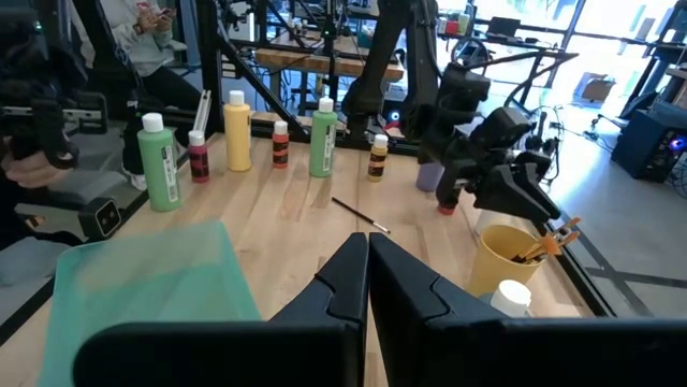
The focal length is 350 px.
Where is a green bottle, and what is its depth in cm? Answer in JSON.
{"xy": [156, 139], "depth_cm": 53.2}
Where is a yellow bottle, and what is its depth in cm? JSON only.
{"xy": [237, 109], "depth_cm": 66.4}
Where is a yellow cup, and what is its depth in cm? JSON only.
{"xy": [507, 241], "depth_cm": 47.6}
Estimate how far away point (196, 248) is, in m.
0.49
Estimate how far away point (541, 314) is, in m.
0.49
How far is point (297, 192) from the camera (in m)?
0.69
